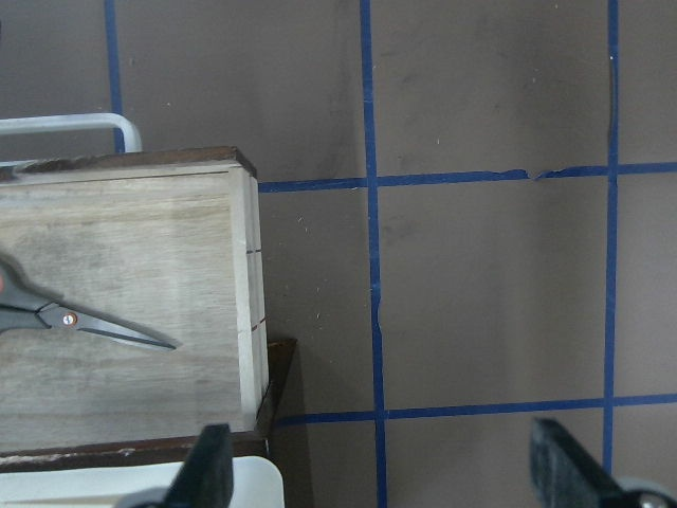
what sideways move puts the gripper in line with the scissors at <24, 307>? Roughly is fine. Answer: 25 centimetres to the left
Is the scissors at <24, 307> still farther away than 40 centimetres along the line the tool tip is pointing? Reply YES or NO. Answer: NO
